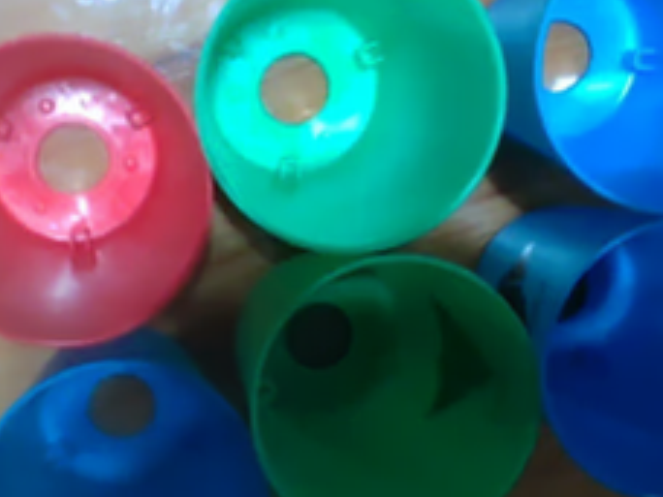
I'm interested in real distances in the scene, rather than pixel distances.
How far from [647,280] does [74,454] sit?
190mm

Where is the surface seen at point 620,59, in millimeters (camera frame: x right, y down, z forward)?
(90, -59, 424)

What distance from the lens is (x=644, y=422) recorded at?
38.7cm

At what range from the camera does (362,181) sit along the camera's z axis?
389 millimetres

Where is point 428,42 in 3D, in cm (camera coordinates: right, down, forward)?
(2.6, -5.7, 36.7)

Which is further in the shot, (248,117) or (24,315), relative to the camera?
(248,117)

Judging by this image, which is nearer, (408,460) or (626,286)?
(408,460)

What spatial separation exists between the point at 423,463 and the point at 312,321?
0.07 meters

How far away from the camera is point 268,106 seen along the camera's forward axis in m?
0.41

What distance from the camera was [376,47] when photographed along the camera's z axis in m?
0.41

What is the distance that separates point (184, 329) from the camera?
0.42 meters

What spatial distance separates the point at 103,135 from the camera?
0.40 metres

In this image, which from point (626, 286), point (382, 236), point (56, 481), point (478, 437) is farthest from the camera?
point (626, 286)

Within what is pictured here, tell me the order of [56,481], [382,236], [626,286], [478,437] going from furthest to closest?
[626,286]
[56,481]
[478,437]
[382,236]

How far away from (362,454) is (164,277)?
0.298 feet

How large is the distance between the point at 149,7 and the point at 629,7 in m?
0.15

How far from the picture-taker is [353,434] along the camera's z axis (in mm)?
402

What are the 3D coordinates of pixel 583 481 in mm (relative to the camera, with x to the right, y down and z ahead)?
(84, 78, 447)

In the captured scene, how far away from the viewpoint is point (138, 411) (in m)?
0.42

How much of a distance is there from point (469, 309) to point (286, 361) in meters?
0.08

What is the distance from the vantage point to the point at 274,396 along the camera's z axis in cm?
41.8

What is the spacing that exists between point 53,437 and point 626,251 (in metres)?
0.19
